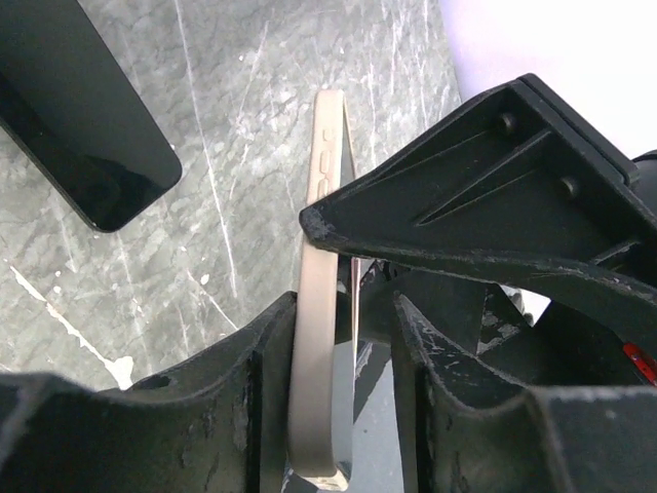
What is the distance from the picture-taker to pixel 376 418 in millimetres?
520

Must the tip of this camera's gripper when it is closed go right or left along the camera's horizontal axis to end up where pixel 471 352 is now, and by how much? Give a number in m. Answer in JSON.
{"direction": "right", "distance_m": 0.057}

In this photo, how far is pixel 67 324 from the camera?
0.263m

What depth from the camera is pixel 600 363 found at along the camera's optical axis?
16.0 cm

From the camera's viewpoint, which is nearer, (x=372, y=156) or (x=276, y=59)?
(x=276, y=59)

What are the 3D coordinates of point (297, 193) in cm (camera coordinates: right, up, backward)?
(-2.7, 4.7, -40.4)

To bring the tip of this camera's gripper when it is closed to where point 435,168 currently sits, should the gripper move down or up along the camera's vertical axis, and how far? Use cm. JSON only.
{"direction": "up", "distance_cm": 4.3}

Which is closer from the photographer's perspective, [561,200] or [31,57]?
[561,200]

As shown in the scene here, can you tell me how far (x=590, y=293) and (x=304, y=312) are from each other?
0.253 ft

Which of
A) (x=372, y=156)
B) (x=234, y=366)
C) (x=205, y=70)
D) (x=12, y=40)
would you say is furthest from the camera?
(x=372, y=156)

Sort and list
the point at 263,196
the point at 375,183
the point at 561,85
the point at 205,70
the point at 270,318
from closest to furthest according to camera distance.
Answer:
the point at 270,318 < the point at 375,183 < the point at 205,70 < the point at 263,196 < the point at 561,85

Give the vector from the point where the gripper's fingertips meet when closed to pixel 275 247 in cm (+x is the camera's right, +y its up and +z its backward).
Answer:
(-5.1, 1.8, -23.7)

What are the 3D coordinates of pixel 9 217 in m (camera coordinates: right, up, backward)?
(-0.164, 0.015, -0.241)

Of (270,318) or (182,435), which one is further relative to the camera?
(270,318)

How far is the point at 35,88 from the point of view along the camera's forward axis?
242mm

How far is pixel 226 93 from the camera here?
0.340 meters

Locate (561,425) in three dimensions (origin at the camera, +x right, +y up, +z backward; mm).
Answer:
(17, -13, -31)

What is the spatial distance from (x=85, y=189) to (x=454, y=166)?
0.713 feet

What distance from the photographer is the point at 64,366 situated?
0.863ft

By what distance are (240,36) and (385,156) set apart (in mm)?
222

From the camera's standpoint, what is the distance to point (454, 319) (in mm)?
199

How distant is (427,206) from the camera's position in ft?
0.437

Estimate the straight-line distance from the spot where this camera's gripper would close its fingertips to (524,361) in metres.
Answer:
0.092

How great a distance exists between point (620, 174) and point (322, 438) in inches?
4.14

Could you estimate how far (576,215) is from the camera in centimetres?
12.3

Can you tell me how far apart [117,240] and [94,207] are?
2.5cm

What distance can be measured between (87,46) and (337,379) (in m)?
0.247
